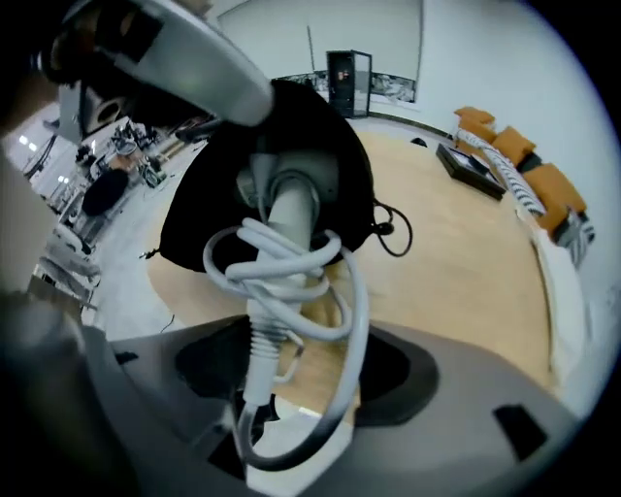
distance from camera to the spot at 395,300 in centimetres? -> 10.7 centimeters.
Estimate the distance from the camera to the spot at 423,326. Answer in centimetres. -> 9.2 centimeters.
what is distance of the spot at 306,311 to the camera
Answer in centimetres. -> 11.5 centimeters.
